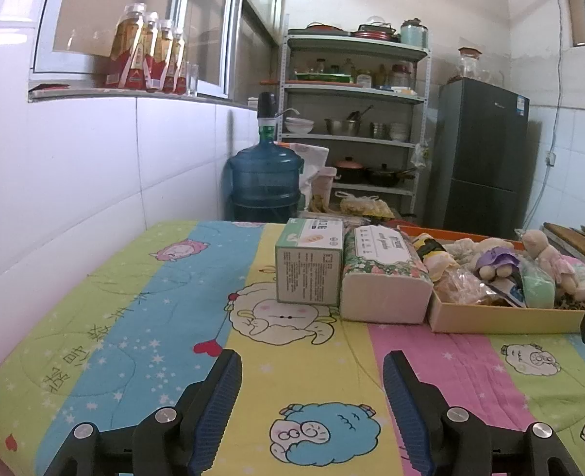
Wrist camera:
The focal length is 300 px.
<question>Tell me the distance between the camera and the cartoon-print quilt at <136, 334>. (Unit: millimeters) A rough figure will do.</question>
<answer>about 251 mm</answer>
<question>Could you estimate how far pixel <404, 52> is from the camera, in millimeters? A rough figure will do.</question>
<answer>about 1744 mm</answer>
<question>Which one is less deep in the scene, pixel <365, 319> or pixel <425, 412>?</question>
<answer>pixel <425, 412></answer>
<question>What is the depth value of pixel <483, 320>, in millimeters? A rough figure will do.</question>
<answer>about 243 mm</answer>
<question>Please report the distance between the lens and pixel <324, 80>. (Unit: millimeters) A rough figure will do.</question>
<answer>about 1840 mm</answer>
